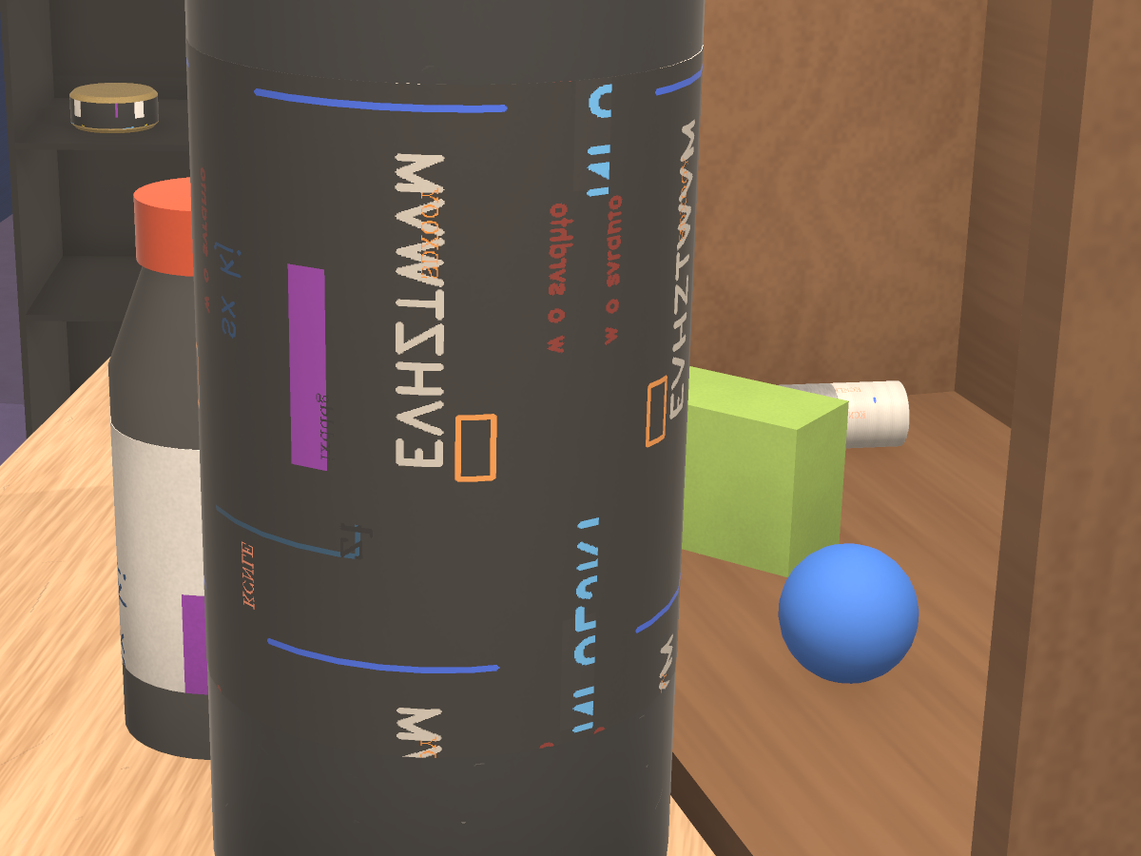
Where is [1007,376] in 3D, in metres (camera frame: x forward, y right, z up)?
(0.637, 0.126, 0.015)

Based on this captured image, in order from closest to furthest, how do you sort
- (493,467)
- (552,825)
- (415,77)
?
(415,77) → (493,467) → (552,825)

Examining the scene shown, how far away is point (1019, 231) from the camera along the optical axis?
2.044 feet

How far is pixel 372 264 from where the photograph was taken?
0.349 meters

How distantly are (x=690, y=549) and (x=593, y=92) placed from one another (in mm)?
216

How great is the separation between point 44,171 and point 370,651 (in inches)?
77.44

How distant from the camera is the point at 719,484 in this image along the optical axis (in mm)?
534

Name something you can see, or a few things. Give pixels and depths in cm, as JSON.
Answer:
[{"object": "ball", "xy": [848, 613], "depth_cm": 46.0}]

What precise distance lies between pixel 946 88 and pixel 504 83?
0.321 m

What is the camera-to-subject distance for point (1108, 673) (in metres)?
0.307

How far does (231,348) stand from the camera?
1.210ft

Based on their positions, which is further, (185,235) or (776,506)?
(776,506)

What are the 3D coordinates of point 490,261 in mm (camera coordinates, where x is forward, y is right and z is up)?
(348, -13, 26)

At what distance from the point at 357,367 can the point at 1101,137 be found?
0.129 metres

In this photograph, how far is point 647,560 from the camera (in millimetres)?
386

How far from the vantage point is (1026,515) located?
0.299 metres

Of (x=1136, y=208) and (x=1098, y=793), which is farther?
(x=1098, y=793)

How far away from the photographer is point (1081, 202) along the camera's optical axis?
28.1 centimetres
